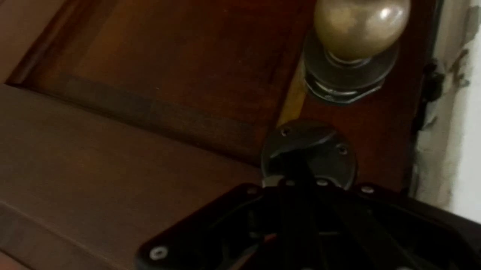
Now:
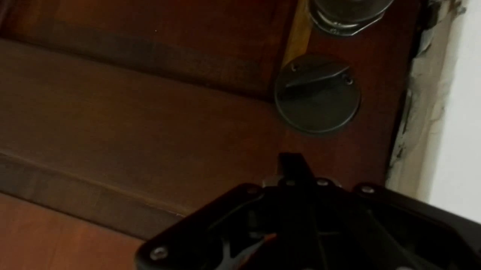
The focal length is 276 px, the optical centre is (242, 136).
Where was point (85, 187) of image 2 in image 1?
[58, 242]
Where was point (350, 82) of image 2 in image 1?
[344, 152]
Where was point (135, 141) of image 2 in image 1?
[114, 196]
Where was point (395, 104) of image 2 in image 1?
[397, 181]
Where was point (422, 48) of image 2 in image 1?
[427, 121]
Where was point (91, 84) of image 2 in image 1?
[86, 135]
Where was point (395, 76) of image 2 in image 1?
[397, 148]
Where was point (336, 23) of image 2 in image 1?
[331, 90]
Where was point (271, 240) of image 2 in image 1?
on the gripper
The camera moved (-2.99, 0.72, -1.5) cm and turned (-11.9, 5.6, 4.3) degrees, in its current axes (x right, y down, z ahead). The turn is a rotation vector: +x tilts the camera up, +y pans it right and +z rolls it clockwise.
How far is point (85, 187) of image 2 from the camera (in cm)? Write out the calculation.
Same point in image 1: (58, 242)
Lens distortion: small
With the camera's turn undone = (58, 242) rotated by (11.9, -5.6, -4.3) degrees = (36, 200)
Shift in x = 36 − 85 = -49 px
Pixels from centre = 36 − 242 = -206 px
Depth = (focal length × move right − pixels from centre × move ahead) ÷ shift = (276 × (-2.99) − (-206) × (-1.5)) ÷ (-49) = (-825.24 − 309) ÷ (-49) = -1134.24 ÷ (-49) = 23.1 cm
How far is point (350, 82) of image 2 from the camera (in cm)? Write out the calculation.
Same point in image 1: (344, 152)
Lens distortion: small
With the camera's turn undone = (344, 152) rotated by (11.9, -5.6, -4.3) degrees = (314, 88)
Shift in x = 314 − 350 = -36 px
Pixels from centre = 314 − 242 = 72 px
Depth = (focal length × move right − pixels from centre × move ahead) ÷ shift = (276 × (-2.99) − 72 × (-1.5)) ÷ (-36) = (-825.24 − (-108)) ÷ (-36) = -717.24 ÷ (-36) = 19.9 cm
